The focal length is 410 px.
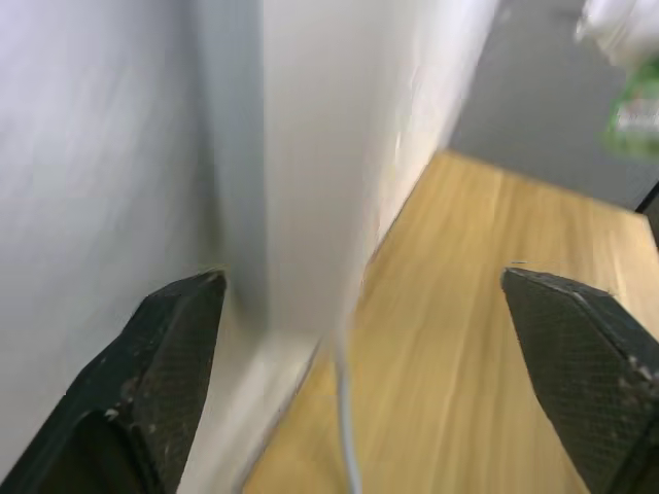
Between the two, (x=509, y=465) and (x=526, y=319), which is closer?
(x=526, y=319)

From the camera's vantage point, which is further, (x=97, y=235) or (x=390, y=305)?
(x=390, y=305)

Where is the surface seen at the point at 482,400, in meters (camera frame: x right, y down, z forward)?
(0.105, 0.107, 0.271)

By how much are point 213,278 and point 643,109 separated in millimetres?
187

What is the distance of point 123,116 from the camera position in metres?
0.071

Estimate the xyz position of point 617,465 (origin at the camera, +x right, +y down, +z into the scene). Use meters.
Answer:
(0.046, 0.035, 0.063)

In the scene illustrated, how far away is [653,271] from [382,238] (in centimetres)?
28.9

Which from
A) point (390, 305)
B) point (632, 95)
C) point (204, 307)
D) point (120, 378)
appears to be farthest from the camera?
point (390, 305)

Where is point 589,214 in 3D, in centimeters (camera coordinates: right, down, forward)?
(31.7, -3.4, 48.4)

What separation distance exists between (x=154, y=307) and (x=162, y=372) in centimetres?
1.3

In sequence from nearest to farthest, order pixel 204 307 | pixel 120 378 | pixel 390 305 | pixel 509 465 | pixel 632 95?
pixel 120 378 < pixel 204 307 < pixel 632 95 < pixel 509 465 < pixel 390 305

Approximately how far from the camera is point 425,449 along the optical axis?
24.1 cm

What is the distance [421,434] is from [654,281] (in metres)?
0.320

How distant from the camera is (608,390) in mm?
64

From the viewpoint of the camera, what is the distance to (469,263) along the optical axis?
38.4 cm

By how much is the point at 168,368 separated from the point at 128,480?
0.055ft

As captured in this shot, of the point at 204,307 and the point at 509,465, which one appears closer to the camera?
the point at 204,307

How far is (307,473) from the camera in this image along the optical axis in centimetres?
22.1

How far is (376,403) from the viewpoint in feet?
0.854

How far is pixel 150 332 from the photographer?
68mm

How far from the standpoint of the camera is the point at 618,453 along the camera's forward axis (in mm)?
62

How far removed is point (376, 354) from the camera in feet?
0.951
